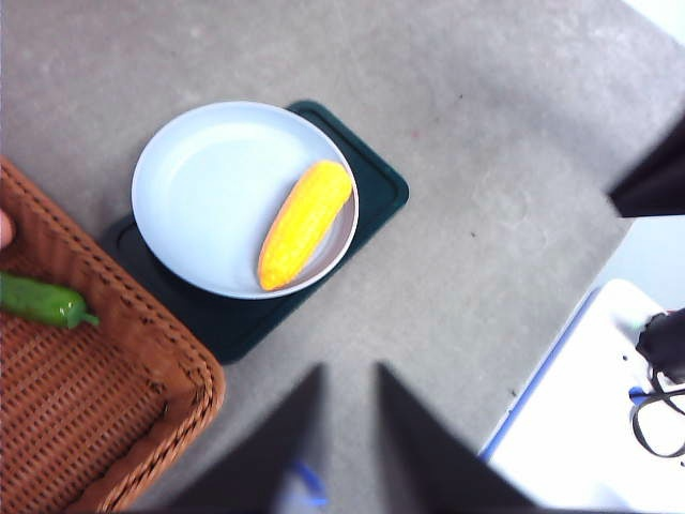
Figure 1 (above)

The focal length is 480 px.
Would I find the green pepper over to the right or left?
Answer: Left
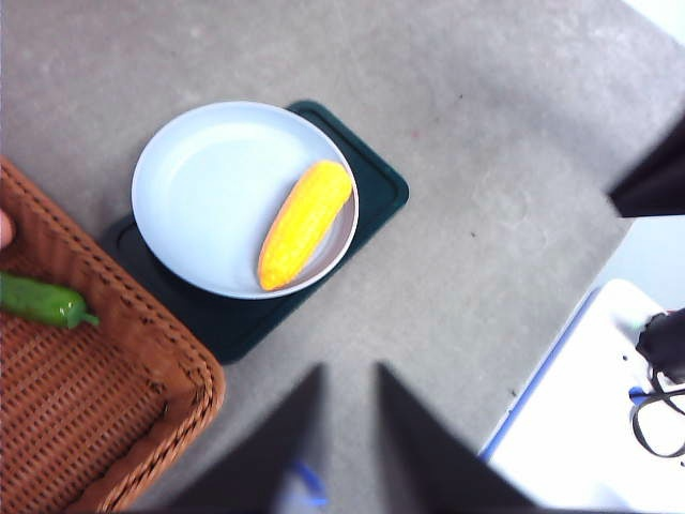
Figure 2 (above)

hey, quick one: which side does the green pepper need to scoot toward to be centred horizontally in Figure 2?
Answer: Right
